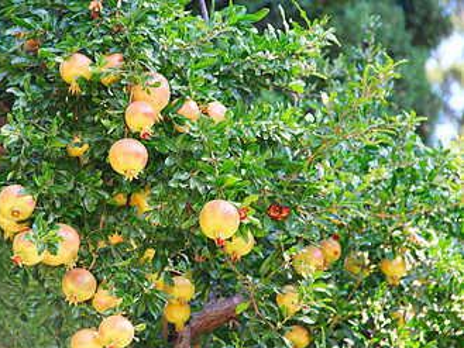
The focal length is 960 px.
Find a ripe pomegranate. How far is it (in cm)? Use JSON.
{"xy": [219, 220], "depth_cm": 200.6}
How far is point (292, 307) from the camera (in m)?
2.475
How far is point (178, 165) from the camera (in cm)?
213.4
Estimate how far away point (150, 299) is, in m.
2.289
